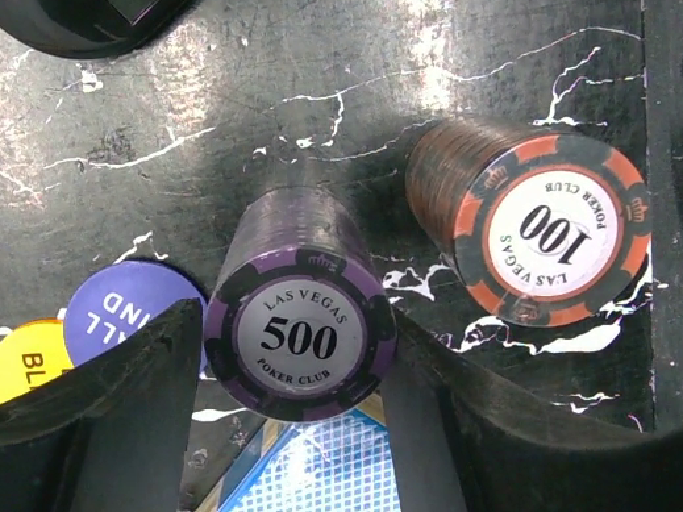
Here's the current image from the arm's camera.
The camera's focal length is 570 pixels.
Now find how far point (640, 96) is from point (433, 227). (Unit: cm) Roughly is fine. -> In the real scene, point (433, 227) and point (640, 96) are separated by 9 centimeters, point to point.
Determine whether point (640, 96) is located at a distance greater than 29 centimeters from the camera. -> nope
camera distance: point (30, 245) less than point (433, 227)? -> nope
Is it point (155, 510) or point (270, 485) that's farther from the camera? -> Looking at point (155, 510) and point (270, 485), the one further back is point (270, 485).
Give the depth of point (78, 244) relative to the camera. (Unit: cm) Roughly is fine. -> The distance between the lens and point (78, 244) is 18 centimeters.
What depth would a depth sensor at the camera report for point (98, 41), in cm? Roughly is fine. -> The estimated depth of point (98, 41) from the camera is 14 centimeters.
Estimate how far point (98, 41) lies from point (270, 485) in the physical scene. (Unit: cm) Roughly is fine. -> Point (270, 485) and point (98, 41) sit about 14 centimeters from each other.
